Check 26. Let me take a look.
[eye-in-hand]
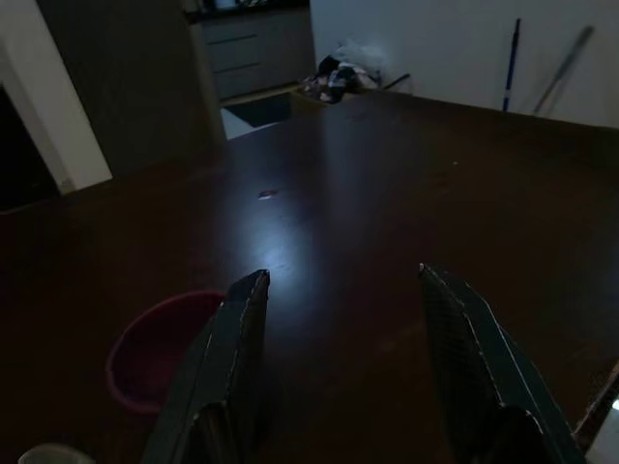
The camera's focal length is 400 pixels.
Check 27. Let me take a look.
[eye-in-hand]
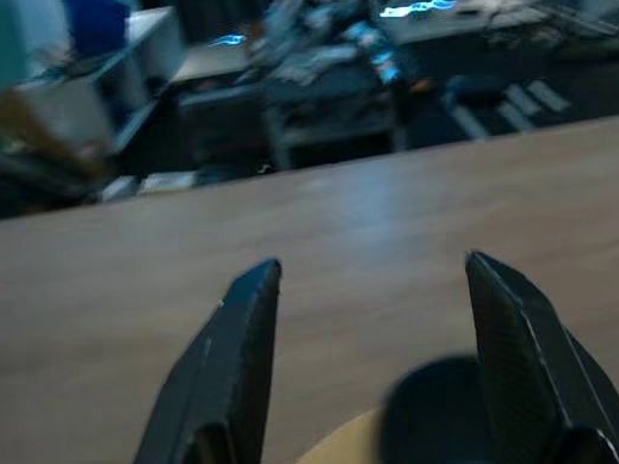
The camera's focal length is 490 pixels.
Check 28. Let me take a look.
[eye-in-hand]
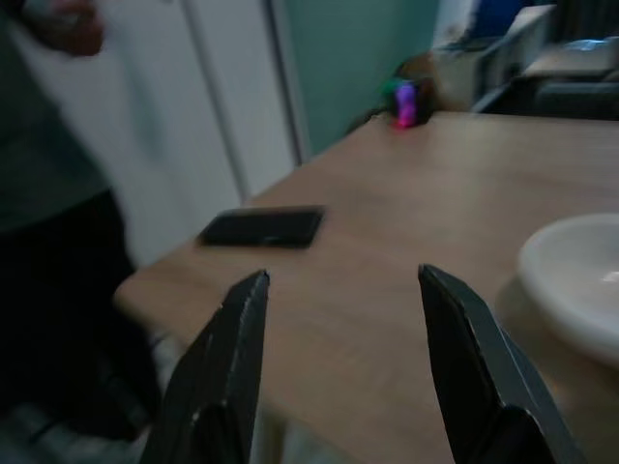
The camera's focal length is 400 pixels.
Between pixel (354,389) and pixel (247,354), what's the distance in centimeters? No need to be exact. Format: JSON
{"answer_cm": 19}
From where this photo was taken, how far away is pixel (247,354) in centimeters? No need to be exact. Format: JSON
{"answer_cm": 8}
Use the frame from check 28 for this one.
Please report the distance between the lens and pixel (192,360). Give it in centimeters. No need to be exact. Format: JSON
{"answer_cm": 7}
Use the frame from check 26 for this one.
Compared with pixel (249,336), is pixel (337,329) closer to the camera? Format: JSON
{"answer": false}
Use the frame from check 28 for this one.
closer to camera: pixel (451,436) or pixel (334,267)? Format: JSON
{"answer": "pixel (451,436)"}
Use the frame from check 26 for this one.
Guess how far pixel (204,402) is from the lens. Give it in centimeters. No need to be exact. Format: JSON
{"answer_cm": 7}
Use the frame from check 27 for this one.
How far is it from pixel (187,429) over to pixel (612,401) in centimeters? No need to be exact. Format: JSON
{"answer_cm": 6}
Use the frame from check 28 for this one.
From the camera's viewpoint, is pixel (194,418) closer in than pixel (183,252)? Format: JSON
{"answer": true}
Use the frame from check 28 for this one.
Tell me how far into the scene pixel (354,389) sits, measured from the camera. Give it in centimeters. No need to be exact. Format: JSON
{"answer_cm": 25}
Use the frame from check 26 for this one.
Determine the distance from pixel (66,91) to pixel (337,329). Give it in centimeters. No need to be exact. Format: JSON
{"answer_cm": 139}
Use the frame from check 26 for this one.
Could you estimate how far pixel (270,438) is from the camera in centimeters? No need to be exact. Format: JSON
{"answer_cm": 25}
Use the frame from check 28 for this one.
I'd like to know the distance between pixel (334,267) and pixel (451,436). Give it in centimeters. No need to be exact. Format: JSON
{"answer_cm": 29}
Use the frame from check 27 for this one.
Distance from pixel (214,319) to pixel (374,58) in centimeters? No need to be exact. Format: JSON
{"answer_cm": 141}
